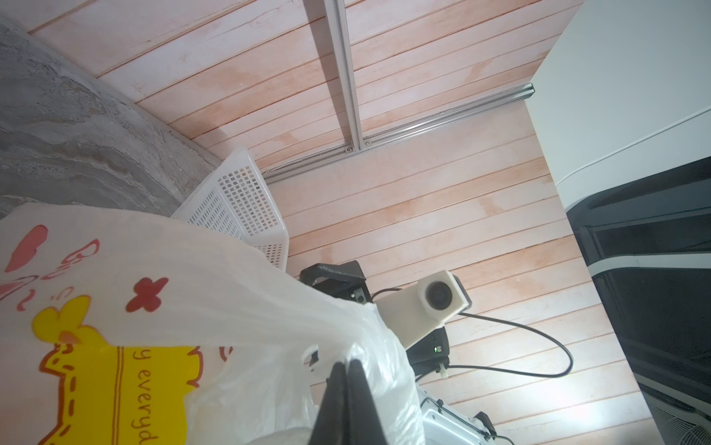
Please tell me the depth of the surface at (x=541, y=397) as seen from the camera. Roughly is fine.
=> About 73 cm
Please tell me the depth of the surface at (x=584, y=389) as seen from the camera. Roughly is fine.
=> About 72 cm
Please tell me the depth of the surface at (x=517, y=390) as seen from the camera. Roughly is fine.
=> About 73 cm
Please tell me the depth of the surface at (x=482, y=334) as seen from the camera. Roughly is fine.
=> About 76 cm
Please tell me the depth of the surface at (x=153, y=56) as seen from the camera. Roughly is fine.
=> About 39 cm
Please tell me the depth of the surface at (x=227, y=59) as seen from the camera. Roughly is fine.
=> About 44 cm
